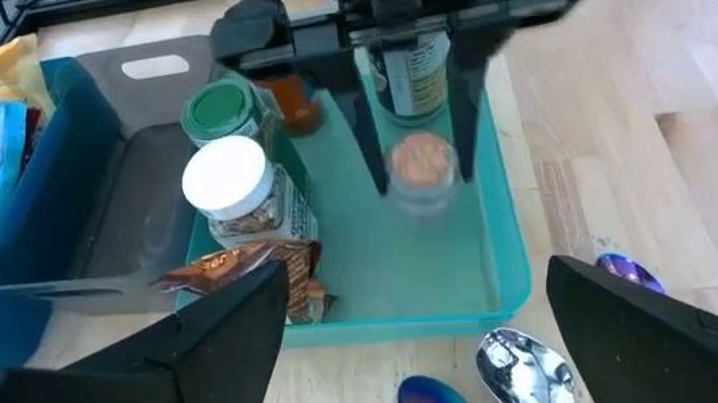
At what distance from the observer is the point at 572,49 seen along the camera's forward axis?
352 mm

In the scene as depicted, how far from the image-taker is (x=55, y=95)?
1.231 ft

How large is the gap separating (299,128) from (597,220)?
23.2cm

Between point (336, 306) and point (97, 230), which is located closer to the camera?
point (336, 306)

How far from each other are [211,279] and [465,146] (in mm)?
133

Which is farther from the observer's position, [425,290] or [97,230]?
[97,230]

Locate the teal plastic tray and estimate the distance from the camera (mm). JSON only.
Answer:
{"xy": [480, 265], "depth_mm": 276}

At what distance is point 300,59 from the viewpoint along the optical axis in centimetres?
19.7

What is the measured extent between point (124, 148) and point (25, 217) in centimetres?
11.3

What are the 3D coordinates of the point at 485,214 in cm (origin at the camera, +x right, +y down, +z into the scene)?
(8.6, 0.9, 29.1)

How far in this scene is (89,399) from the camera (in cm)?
4.5

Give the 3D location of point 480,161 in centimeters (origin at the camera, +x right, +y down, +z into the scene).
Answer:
(8.5, -2.8, 29.9)

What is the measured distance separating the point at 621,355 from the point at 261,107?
0.695 ft

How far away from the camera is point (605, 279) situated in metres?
0.086

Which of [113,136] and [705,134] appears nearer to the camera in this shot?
[705,134]

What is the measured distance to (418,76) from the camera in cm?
27.2

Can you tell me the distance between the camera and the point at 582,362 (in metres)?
0.090

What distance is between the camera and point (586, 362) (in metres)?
0.089
